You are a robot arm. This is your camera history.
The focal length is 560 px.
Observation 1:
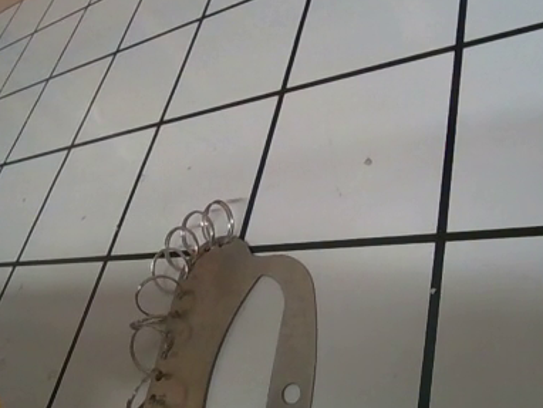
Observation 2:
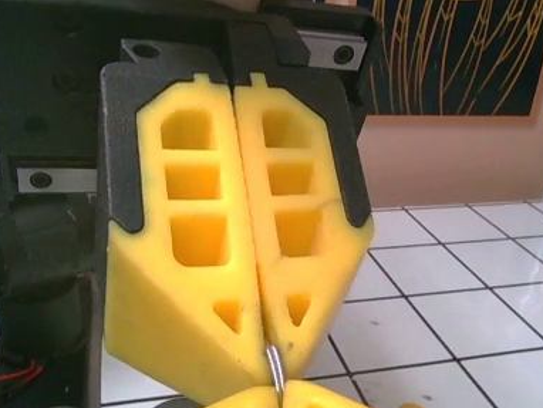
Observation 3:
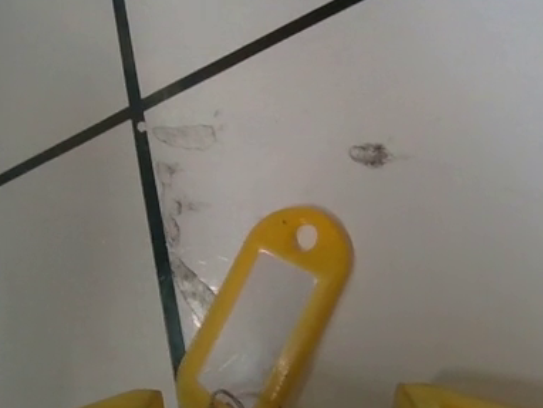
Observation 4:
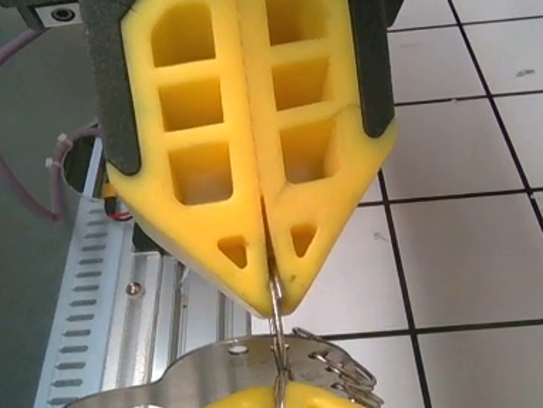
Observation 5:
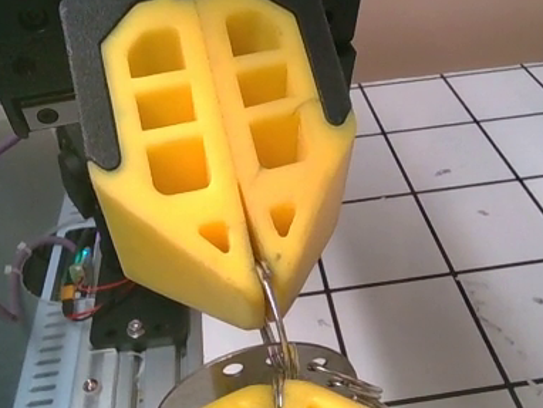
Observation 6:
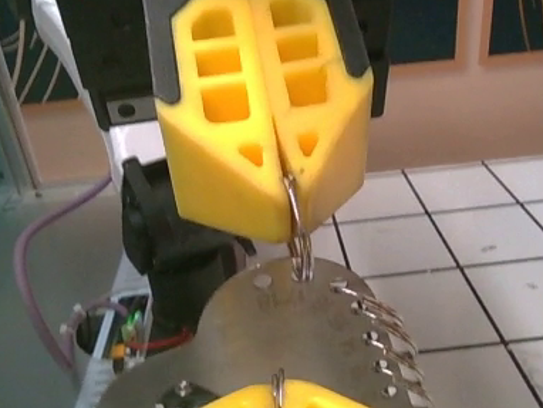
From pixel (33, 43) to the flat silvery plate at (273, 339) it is 66.7 centimeters.
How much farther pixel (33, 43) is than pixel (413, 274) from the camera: 16.7 centimeters.
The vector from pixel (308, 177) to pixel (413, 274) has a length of 42.0 centimeters.
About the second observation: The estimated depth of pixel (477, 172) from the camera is 87.5 centimeters.
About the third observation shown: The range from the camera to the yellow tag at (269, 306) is 11.1 centimeters.
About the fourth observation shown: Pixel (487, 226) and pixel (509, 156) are 6.8 centimeters apart.
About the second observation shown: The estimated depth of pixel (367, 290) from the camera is 58.1 centimeters.
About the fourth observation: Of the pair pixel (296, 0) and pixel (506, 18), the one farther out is pixel (506, 18).
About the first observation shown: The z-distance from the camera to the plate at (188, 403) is 24.0 centimeters.
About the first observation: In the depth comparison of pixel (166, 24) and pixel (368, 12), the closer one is pixel (368, 12).
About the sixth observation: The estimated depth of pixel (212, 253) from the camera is 41.8 centimeters.
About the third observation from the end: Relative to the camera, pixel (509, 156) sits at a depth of 41.6 centimeters.
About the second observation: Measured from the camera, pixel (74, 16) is 12.2 centimeters away.
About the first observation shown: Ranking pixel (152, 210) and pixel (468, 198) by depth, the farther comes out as pixel (152, 210).
